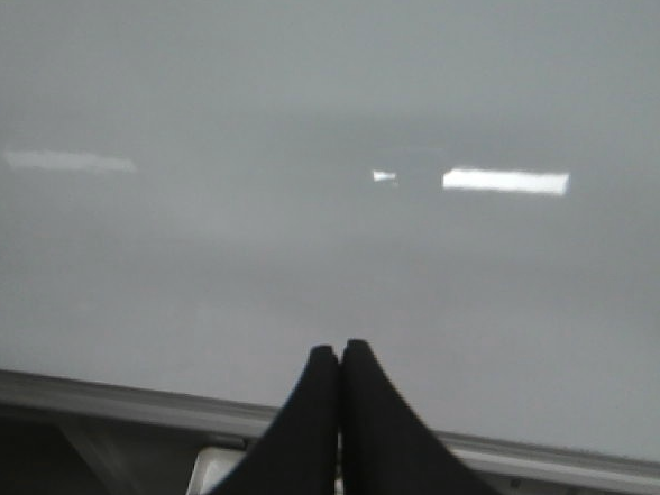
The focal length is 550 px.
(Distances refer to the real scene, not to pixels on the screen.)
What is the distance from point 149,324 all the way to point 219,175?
94 millimetres

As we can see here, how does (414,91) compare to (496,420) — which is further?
(496,420)

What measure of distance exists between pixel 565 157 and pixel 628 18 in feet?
0.209

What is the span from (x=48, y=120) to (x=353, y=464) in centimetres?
27.5

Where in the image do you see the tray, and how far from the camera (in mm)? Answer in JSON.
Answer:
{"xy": [209, 471], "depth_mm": 432}

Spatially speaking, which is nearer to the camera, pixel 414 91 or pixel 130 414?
pixel 414 91

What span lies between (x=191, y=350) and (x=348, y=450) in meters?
0.230

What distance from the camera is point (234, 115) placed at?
0.276 metres

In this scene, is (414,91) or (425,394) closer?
(414,91)

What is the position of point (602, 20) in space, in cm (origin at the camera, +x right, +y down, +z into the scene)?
(11.9, -9.9, 23.8)

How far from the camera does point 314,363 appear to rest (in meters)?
0.103

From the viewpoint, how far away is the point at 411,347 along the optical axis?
0.285 metres

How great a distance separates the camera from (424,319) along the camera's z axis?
0.921ft

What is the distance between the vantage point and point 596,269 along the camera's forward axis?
0.857ft

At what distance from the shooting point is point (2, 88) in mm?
295

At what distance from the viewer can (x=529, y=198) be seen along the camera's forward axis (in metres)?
0.260

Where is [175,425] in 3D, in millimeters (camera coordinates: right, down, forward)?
(-86, 100, 314)

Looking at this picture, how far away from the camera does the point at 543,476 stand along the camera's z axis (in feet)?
0.930
